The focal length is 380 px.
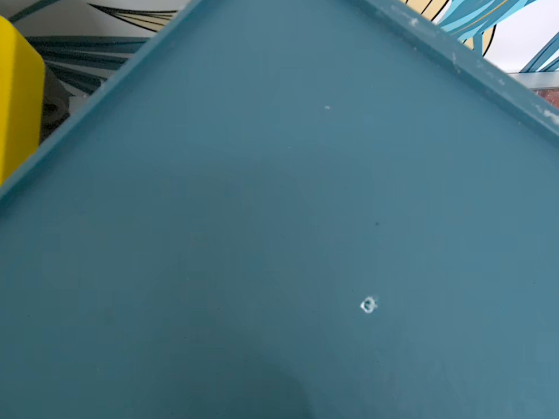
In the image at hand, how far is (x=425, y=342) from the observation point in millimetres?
107

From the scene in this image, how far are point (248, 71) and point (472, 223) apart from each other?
3.51 inches

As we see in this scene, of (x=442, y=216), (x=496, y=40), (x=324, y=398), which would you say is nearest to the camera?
(x=324, y=398)

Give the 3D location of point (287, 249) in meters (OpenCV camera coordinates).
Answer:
(0.003, 0.012, 0.115)

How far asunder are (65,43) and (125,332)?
1.029 ft

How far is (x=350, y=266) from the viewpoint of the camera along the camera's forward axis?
114 mm

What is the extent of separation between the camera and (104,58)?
35.9 centimetres

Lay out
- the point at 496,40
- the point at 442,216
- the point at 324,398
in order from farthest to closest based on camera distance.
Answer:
the point at 496,40
the point at 442,216
the point at 324,398

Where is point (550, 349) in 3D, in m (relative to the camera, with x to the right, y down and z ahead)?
(0.082, 0.040, 0.107)

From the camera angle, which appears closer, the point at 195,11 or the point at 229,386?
the point at 229,386

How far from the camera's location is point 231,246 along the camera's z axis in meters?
0.12

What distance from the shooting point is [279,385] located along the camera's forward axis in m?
0.10

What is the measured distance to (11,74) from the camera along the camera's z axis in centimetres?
20.4

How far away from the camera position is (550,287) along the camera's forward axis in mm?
113

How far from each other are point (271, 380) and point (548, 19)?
44.0 cm

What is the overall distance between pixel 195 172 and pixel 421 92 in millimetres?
83

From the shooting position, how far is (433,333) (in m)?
0.11

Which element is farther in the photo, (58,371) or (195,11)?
(195,11)

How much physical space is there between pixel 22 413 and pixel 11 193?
0.06 meters

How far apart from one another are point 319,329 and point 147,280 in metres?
0.05

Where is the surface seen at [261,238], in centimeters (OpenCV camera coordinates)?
(-0.5, 0.8, 11.6)

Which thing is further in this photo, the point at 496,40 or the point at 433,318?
the point at 496,40

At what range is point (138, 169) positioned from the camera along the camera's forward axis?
4.80 inches
